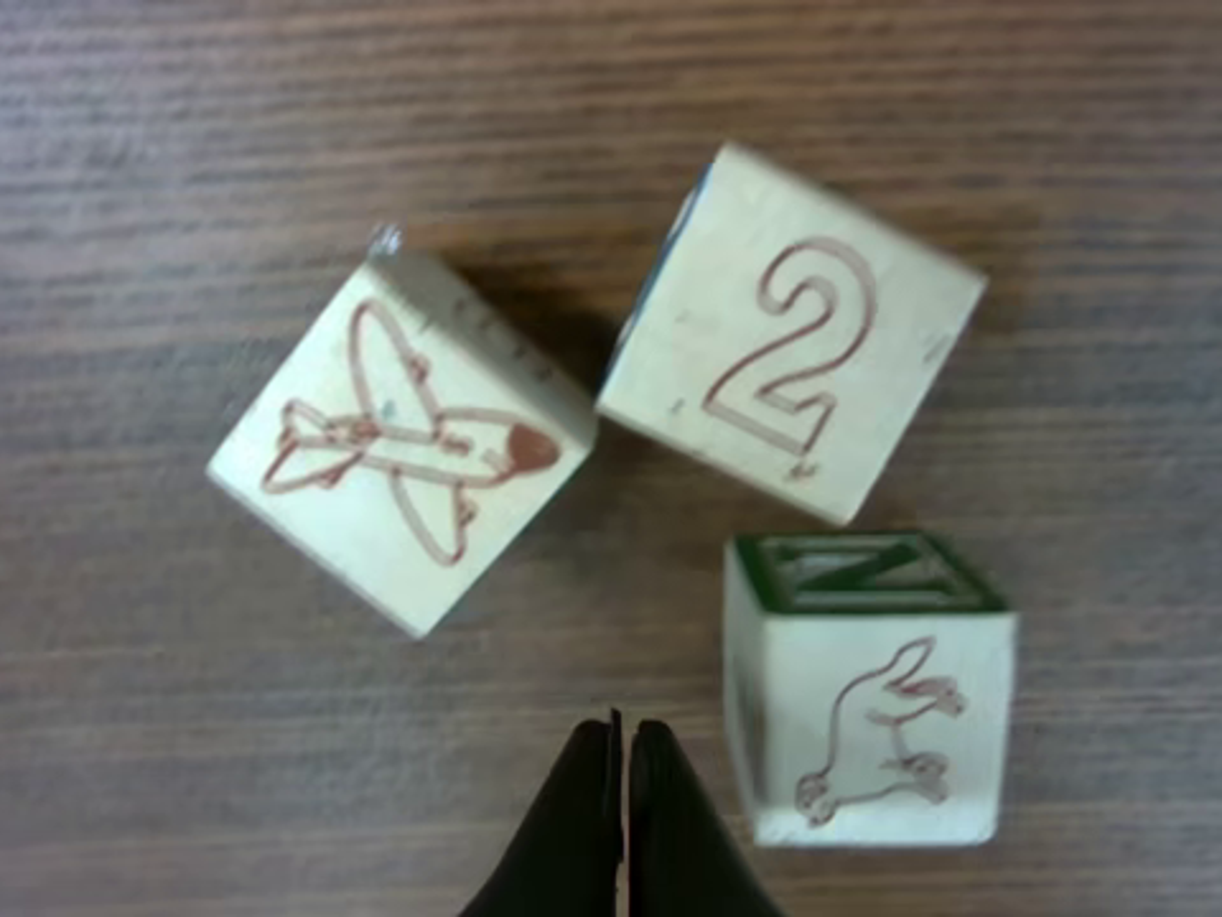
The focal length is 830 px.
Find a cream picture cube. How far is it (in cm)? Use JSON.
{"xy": [866, 625], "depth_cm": 9.2}
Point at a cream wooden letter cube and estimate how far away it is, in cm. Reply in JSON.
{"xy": [803, 309], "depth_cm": 8.3}
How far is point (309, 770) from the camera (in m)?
0.130
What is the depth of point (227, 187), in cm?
10.9
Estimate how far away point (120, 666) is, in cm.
12.6
